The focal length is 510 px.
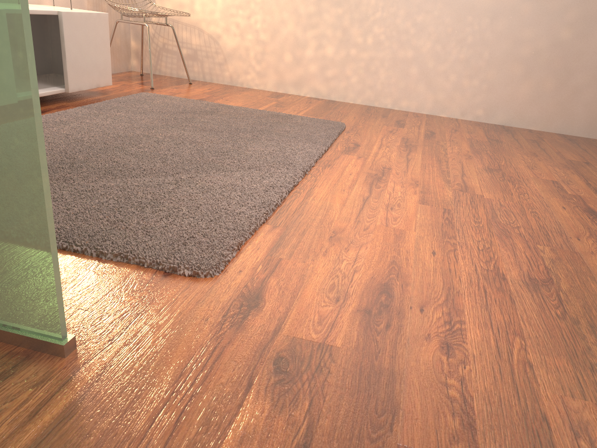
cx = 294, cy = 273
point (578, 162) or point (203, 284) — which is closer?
point (203, 284)

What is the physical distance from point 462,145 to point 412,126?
17.7 inches

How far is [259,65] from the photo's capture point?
385 centimetres

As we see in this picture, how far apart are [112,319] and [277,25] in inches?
130

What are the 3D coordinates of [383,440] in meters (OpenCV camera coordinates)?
(0.14, 0.26, 0.79)

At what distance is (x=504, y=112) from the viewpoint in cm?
360

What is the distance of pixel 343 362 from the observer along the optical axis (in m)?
0.96

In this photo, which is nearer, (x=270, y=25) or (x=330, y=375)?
(x=330, y=375)

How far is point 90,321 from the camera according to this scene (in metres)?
0.99

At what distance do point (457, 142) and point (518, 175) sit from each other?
2.06 feet

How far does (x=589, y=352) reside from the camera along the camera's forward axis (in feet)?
3.56

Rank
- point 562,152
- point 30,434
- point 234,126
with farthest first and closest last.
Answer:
point 562,152 > point 234,126 > point 30,434

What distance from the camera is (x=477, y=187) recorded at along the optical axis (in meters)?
2.13

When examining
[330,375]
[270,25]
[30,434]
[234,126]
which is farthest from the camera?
[270,25]

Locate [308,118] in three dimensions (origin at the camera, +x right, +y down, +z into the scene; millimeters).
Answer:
(78, -896, 2972)

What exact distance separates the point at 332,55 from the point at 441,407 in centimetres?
335

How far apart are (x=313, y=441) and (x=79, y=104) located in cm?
259

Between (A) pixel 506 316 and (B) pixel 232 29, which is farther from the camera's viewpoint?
(B) pixel 232 29

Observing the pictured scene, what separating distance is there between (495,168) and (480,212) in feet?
2.43

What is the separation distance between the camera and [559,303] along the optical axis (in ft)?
4.18

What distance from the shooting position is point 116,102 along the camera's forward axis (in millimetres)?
2798

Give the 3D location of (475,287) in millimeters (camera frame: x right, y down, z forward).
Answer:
(456, 35, 1299)

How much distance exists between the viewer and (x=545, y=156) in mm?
2830
